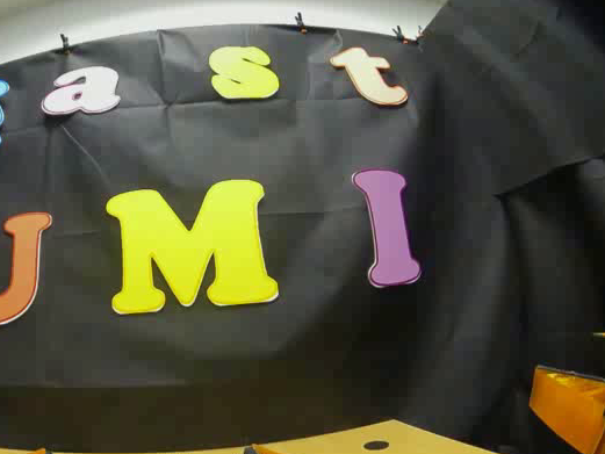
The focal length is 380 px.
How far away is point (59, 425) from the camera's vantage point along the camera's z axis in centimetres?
52.8

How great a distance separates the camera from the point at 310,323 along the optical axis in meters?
0.77

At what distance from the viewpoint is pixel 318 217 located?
856 mm

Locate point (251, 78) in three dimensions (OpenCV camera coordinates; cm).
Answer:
(-10.0, -47.6, 97.5)

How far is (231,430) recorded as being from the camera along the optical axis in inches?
26.04

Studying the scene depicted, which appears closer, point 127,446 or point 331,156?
point 127,446

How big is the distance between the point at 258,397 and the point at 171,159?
0.63 metres

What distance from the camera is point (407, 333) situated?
835 millimetres

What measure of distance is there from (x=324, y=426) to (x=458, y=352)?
37.8 centimetres

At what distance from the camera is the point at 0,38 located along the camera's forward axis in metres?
0.84

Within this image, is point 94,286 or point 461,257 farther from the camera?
point 461,257

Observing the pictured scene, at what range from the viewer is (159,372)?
2.117 ft

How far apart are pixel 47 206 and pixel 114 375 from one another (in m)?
0.46

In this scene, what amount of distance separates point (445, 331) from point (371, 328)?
206 millimetres

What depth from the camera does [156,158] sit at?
79.6 cm

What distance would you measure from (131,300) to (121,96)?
594 millimetres

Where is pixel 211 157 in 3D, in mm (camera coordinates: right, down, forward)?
(-200, -189, 849)

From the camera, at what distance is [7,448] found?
0.46 m

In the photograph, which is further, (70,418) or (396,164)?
(396,164)

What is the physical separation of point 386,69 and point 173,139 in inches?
29.89

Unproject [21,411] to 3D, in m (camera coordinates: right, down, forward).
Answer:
(-0.552, 0.425, 0.503)
